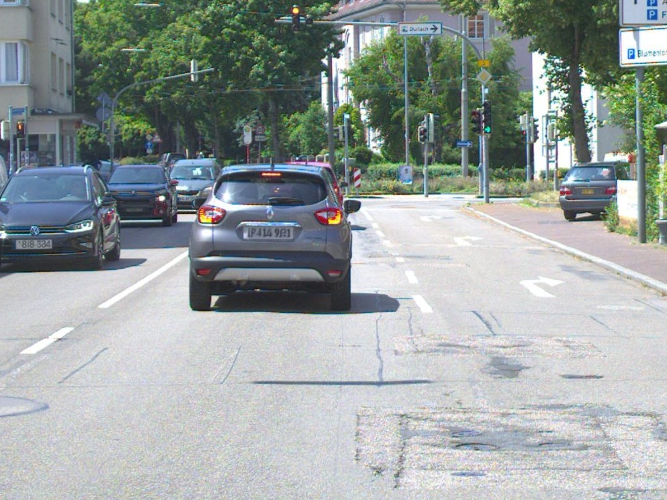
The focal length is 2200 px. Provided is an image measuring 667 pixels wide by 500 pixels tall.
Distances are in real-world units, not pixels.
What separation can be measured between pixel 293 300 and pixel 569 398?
9.96 m

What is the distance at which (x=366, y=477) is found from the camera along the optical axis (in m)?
11.1

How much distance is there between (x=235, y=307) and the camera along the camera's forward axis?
77.2 feet

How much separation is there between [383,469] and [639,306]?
13.9 meters

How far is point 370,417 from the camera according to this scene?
1358 cm

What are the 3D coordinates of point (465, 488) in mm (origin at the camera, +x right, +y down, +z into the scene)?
(645, 1157, 10775)

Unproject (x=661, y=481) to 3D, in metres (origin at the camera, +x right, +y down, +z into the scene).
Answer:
(1.65, 1.16, 11.07)

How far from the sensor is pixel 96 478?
1088 centimetres

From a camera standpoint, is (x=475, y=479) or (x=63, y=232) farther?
(x=63, y=232)

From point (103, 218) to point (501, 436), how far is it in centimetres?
2086

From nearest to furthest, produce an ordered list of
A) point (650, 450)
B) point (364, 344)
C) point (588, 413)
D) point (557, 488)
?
point (557, 488)
point (650, 450)
point (588, 413)
point (364, 344)

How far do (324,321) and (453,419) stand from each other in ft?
26.3

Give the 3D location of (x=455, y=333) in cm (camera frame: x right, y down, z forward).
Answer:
(111, 76, 2021)

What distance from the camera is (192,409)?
14093 millimetres

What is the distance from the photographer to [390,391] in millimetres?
15322

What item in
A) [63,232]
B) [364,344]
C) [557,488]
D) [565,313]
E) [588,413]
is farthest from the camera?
[63,232]

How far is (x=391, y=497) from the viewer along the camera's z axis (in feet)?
33.9

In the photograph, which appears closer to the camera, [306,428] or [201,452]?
[201,452]

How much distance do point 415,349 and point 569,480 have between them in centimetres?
772

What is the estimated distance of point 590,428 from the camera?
13.3 meters

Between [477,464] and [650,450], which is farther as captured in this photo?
[650,450]

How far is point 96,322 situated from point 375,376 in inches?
236

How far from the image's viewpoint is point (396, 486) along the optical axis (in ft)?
35.9
